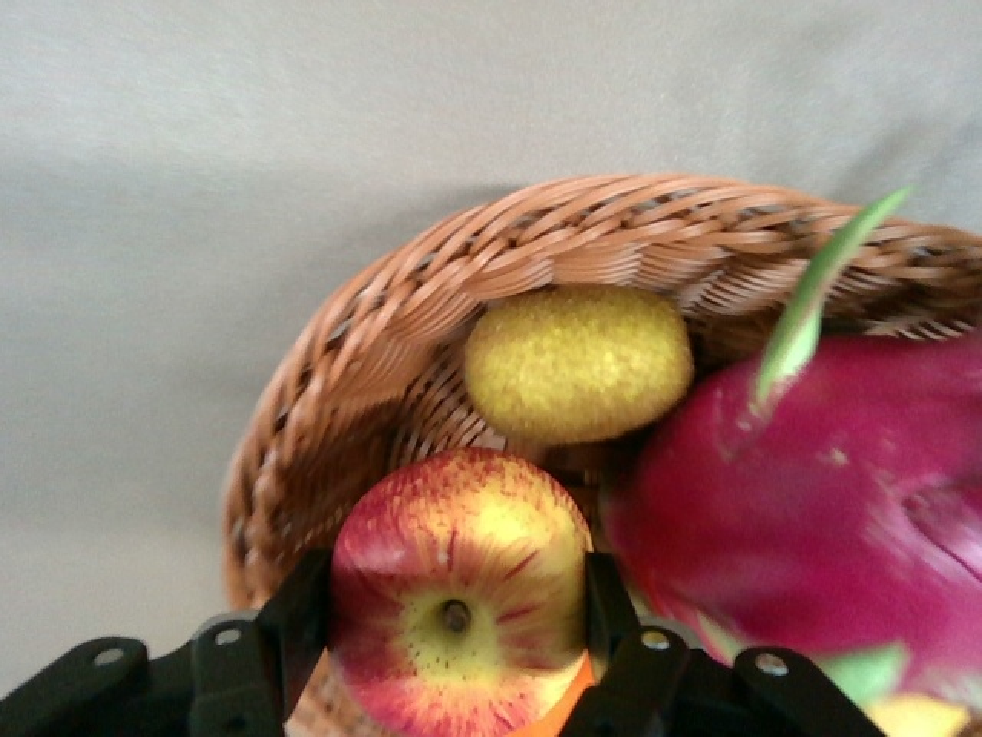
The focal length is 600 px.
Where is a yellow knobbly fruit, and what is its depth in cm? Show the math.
Position in the image: (579, 363)
Opposite edges: (466, 373), (691, 354)
Size in the image = sqrt((691 - 466)^2 + (373 - 354)^2) = 226 px
True size ≈ 6.3 cm
Depth = focal length * true size / size in the image = 600 * 6.3 / 226 = 16.7 cm
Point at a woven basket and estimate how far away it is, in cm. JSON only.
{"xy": [382, 309], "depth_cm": 15.2}
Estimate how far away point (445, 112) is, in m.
0.202
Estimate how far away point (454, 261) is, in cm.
15.2
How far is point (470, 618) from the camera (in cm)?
13.4
